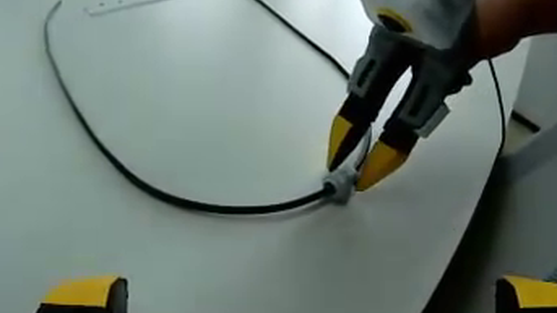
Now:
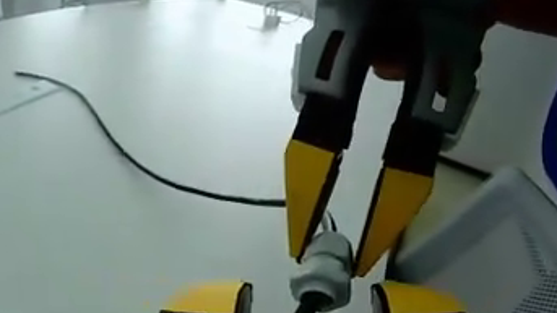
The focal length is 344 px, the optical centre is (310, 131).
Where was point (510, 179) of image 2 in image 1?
out of view
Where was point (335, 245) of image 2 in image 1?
moved
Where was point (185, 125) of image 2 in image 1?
[343, 28]
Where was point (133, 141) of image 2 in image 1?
[300, 29]
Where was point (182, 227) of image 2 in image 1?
[340, 87]
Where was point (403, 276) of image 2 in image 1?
[508, 169]
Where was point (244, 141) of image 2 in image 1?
hidden
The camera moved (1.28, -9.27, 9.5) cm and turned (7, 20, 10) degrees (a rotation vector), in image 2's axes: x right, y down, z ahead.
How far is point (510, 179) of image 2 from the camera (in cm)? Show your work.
Same point in image 1: out of view, so can't triangulate
Depth by eye ≈ 28.5 cm
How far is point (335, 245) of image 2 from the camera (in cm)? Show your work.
Same point in image 1: it moved, so can't triangulate
Depth by eye ≈ 13.2 cm
